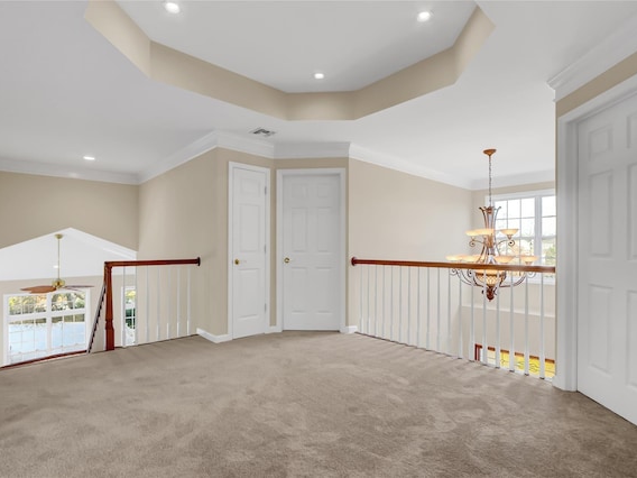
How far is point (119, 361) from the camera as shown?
341cm

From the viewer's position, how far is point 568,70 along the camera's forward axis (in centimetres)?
264

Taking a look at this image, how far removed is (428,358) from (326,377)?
1136 mm

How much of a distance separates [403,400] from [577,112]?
245 cm

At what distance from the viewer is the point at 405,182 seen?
5547mm

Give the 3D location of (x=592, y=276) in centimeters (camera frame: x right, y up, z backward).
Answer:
(198, -27, -257)

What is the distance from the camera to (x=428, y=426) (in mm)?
2148

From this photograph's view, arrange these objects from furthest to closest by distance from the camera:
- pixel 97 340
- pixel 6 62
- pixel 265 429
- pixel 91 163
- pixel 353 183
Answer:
1. pixel 91 163
2. pixel 353 183
3. pixel 97 340
4. pixel 6 62
5. pixel 265 429

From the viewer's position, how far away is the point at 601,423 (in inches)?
86.3

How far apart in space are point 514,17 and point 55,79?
3.34 m

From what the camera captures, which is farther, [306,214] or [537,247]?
[537,247]

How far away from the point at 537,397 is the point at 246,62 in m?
3.55

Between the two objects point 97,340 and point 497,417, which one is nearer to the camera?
point 497,417

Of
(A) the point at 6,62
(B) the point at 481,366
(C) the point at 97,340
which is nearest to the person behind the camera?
(A) the point at 6,62

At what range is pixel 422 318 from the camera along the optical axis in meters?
5.90

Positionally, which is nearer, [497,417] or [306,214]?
[497,417]

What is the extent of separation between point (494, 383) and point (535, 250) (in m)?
4.69

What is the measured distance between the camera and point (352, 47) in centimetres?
292

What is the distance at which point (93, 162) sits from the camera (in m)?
5.53

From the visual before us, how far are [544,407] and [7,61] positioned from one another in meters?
4.46

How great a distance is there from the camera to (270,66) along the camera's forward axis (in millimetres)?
3223

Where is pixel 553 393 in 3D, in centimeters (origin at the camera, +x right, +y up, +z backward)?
(175, -115, -265)

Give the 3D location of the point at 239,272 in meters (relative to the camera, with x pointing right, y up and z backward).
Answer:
(-0.96, -0.40, -4.33)
